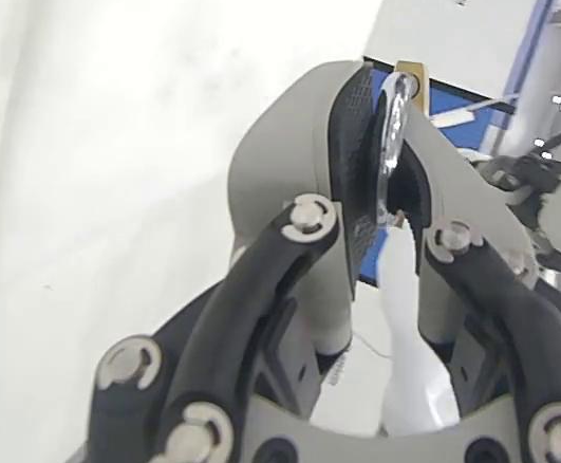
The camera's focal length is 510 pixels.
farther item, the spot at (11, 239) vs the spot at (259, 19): the spot at (259, 19)
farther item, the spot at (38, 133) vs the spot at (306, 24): the spot at (306, 24)
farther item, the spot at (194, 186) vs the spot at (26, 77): the spot at (194, 186)
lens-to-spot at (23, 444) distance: 34.3 centimetres
